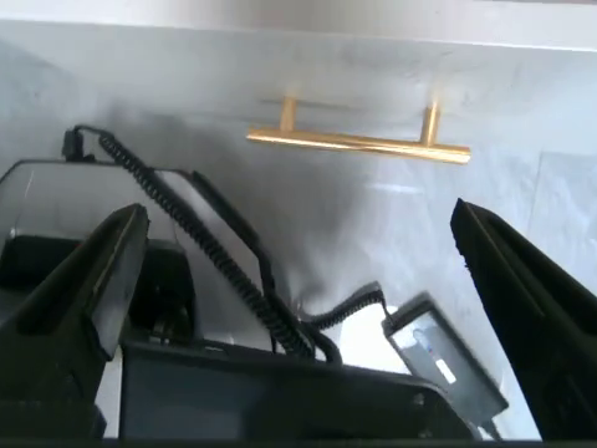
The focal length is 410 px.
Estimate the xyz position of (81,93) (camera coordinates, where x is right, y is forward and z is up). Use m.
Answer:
(-0.432, 0.776, 0.259)

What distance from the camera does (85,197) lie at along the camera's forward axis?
0.543 meters

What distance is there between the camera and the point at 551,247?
0.707 metres

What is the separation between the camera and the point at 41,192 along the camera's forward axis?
21.52 inches

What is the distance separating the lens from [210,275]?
52.8cm

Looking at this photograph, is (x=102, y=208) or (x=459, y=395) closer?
(x=102, y=208)

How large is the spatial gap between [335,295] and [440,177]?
28.5cm

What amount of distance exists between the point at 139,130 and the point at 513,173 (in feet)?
2.204

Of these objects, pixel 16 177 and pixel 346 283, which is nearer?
pixel 16 177

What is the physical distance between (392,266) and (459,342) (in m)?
0.171

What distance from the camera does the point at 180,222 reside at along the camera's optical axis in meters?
0.520

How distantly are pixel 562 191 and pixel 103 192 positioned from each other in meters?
0.714

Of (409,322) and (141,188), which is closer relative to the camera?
(141,188)

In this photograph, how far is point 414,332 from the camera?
2.401 ft

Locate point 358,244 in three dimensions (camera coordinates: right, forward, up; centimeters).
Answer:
(10.9, 75.3, -3.7)

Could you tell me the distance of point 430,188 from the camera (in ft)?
2.351

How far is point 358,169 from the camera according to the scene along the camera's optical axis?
0.730 m

